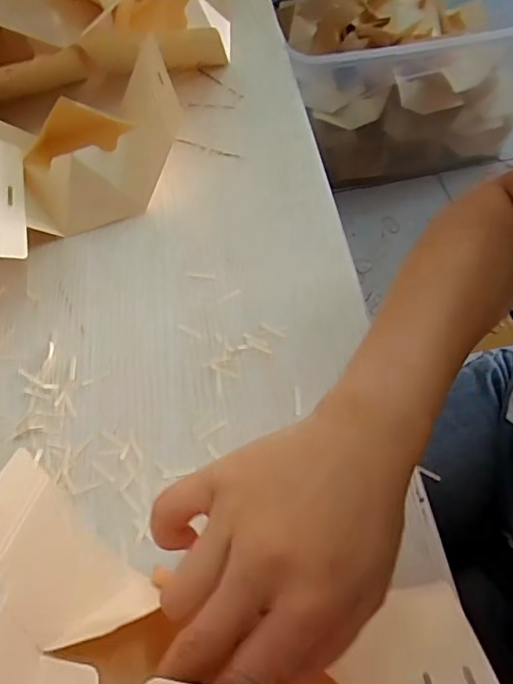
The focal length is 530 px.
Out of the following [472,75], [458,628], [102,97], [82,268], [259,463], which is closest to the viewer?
[259,463]

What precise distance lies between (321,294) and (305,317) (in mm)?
25

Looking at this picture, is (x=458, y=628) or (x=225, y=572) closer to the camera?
(x=225, y=572)

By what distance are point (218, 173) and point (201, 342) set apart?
171 mm

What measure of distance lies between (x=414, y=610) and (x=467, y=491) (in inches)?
8.37

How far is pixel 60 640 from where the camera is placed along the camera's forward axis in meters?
0.22

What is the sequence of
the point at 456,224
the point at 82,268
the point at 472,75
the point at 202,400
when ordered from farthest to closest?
the point at 472,75 > the point at 82,268 > the point at 202,400 > the point at 456,224

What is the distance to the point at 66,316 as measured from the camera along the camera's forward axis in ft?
1.36

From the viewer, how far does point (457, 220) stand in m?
0.32

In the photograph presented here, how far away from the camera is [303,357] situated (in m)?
0.38

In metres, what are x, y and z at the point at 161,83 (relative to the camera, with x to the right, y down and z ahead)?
(-0.077, -0.211, 0.427)

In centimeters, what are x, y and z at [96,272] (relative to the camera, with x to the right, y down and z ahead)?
(-12.8, -5.6, 43.2)

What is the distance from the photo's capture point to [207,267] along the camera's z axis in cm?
42.0

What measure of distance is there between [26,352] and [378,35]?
118.0 cm

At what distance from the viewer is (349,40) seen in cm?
118.9

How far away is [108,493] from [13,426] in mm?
87

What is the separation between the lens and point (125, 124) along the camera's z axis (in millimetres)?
464

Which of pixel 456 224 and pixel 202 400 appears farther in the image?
pixel 202 400

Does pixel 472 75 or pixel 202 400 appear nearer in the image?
pixel 202 400

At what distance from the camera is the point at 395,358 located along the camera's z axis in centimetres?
25.9

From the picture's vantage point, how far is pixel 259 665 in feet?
0.65

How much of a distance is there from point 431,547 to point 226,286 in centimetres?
22.9

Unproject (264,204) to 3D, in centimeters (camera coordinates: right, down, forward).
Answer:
(0.7, -11.9, 45.5)
